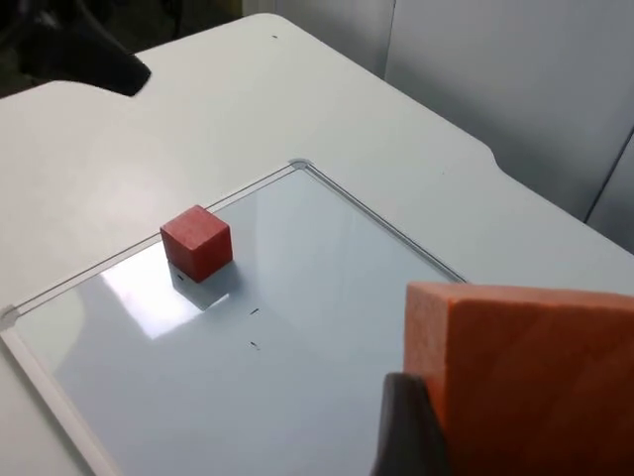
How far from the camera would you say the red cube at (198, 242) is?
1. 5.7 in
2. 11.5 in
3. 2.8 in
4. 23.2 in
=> 4
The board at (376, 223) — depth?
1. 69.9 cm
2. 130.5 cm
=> 1
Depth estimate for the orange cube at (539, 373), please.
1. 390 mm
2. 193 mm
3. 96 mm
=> 3
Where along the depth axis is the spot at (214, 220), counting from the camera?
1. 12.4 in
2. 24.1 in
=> 2
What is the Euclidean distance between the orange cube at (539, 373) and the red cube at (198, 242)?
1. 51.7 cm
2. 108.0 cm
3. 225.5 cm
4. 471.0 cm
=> 1
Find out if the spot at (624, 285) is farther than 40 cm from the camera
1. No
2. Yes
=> 2
